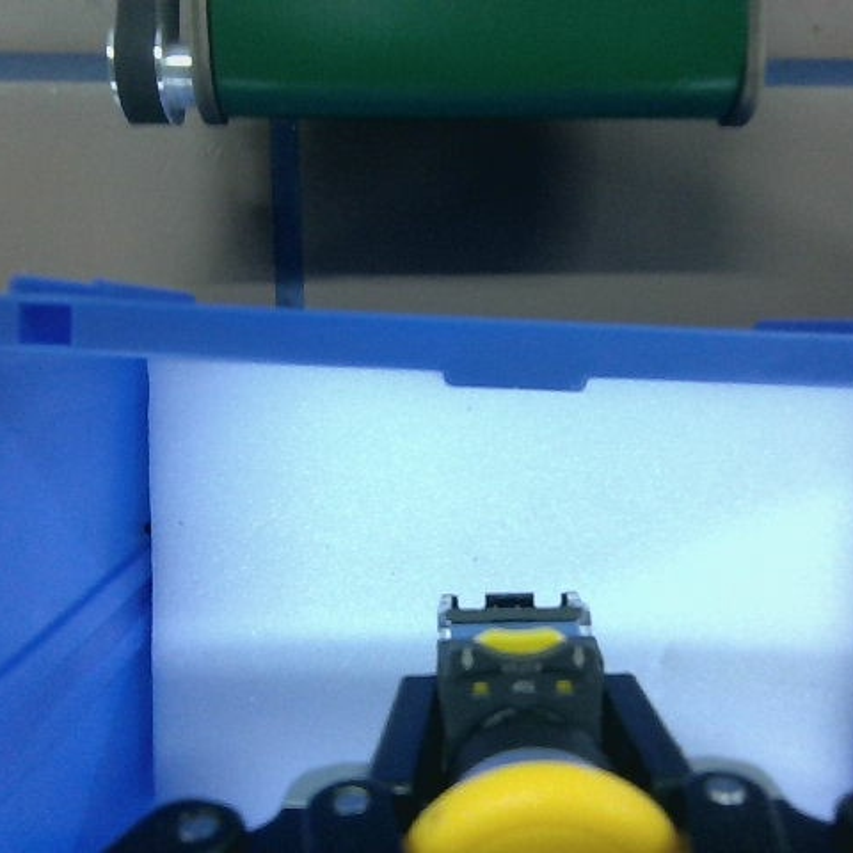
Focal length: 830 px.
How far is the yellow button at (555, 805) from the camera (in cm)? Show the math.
Actual size ~ 3.0 cm
Opposite edges: (432, 805), (658, 805)
Apparent size = 658 - 432 = 226 px
Distance from the camera = focal length * actual size / apparent size = 830 * 3.0 / 226 = 11.0 cm
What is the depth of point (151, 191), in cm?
29.6
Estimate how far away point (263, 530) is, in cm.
28.1
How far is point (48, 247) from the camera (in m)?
0.296
